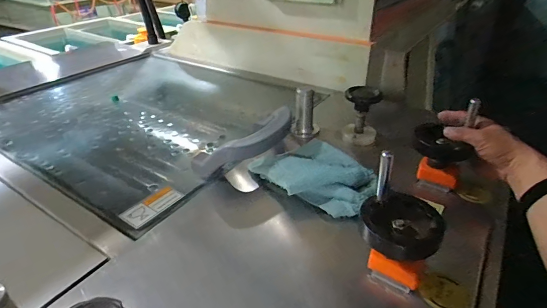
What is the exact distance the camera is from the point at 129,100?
1008 mm

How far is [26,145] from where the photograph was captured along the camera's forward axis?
2.599 feet

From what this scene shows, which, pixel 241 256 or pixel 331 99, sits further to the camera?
pixel 331 99

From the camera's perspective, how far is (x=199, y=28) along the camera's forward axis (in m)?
1.26

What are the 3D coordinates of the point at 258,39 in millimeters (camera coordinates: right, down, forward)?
(-52, -392, 1172)

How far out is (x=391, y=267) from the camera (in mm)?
444

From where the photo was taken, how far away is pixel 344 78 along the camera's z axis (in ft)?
3.46

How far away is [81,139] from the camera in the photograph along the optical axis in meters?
0.81

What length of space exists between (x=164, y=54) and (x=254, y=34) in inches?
17.62

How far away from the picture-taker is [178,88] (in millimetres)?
1106

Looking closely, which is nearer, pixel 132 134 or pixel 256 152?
pixel 256 152

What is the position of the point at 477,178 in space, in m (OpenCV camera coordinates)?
(0.370, 0.044, 0.622)

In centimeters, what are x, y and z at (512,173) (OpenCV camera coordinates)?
(38.4, 3.2, 55.1)

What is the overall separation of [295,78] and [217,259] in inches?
32.41

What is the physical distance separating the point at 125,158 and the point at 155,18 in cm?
104.4

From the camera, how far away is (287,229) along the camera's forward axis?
51.9cm

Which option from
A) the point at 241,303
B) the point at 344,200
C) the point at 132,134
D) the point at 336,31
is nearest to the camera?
the point at 241,303

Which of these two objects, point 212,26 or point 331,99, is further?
point 212,26

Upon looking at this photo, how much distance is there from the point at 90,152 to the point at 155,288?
1.430 ft

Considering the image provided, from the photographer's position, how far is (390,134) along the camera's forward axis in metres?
1.06

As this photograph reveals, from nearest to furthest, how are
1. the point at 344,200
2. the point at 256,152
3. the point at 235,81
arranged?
the point at 344,200 → the point at 256,152 → the point at 235,81

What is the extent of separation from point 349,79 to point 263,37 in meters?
0.33

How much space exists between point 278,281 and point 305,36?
811 mm
